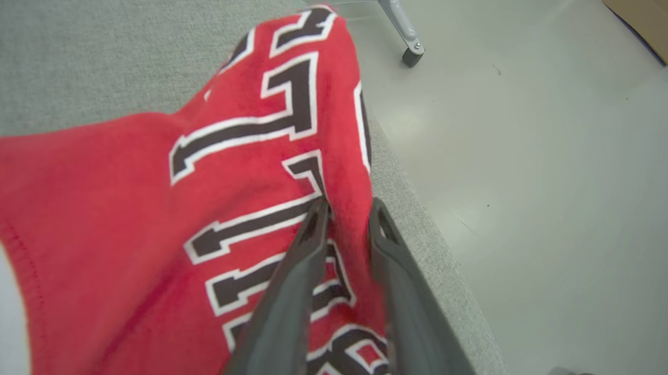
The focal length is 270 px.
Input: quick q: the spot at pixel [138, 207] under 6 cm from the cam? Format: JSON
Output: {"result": false}
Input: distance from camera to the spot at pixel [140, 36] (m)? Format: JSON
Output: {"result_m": 0.158}
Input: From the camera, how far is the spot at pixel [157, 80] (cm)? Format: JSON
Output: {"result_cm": 14.9}
